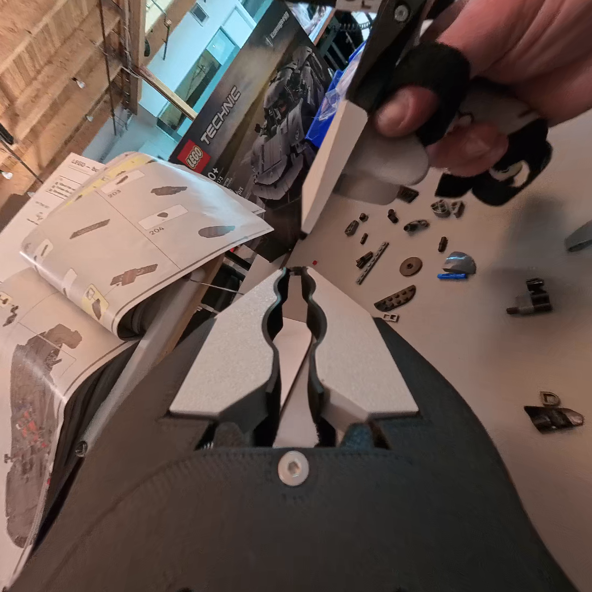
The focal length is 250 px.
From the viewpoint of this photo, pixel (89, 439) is 233 mm away.
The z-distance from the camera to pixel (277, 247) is 521 mm.
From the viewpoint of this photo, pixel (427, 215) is 292 mm away.
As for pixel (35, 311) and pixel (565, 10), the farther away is pixel (35, 311).
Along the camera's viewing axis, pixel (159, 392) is 68 mm out.
